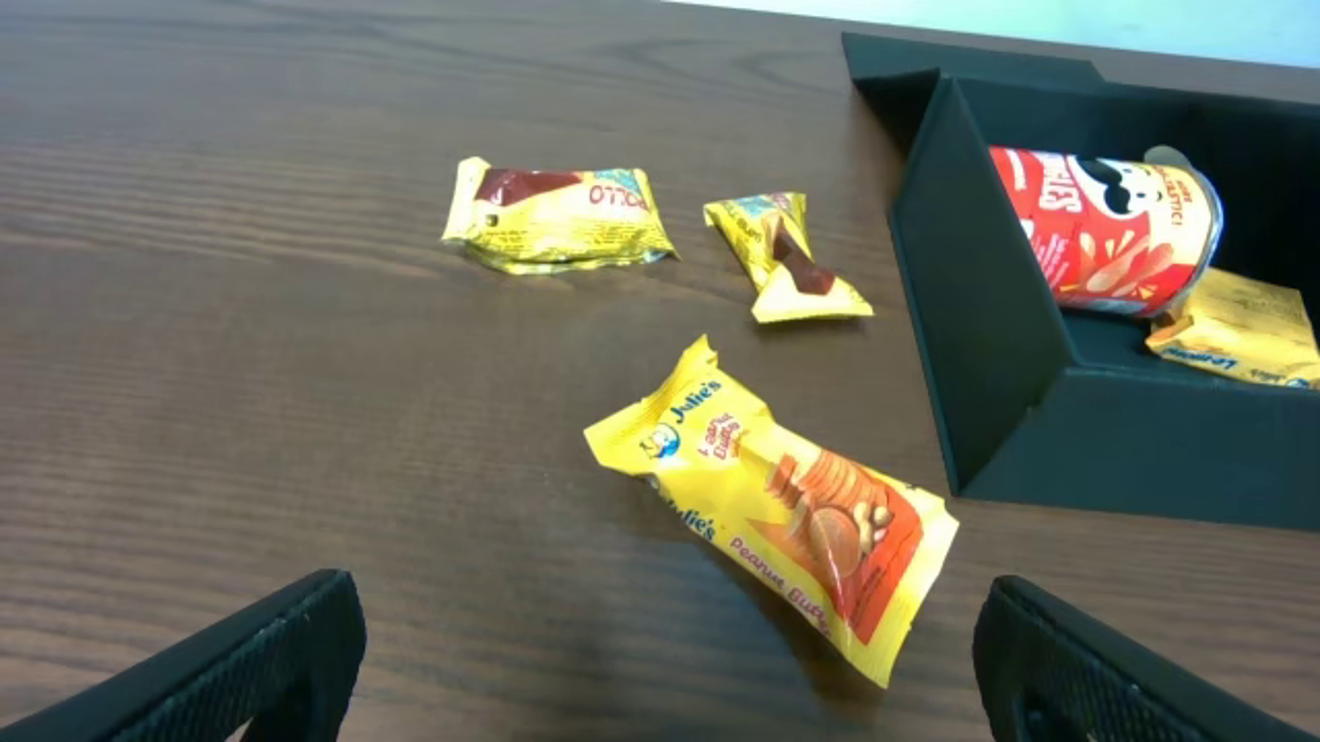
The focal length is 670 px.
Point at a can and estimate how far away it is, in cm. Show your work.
Location: (1120, 217)
Edges: (1092, 308), (1110, 159)
Apparent size = √((1110 − 1092)² + (308 − 159)²) = 150 px
True size ≈ 6.4 cm
Distance = focal length × true size ÷ apparent size = 670 × 6.4 ÷ 150 = 28.6 cm
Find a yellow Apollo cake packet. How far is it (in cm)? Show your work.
Location: (539, 219)
Edges: (450, 212), (660, 228)
Apparent size = √((660 − 450)² + (228 − 212)²) = 211 px
True size ≈ 9.5 cm
Distance = focal length × true size ÷ apparent size = 670 × 9.5 ÷ 211 = 30.2 cm
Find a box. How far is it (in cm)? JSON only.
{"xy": [1083, 423], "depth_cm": 21.0}
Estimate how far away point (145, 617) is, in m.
0.20
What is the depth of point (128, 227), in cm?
31.8
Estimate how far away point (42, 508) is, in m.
0.22
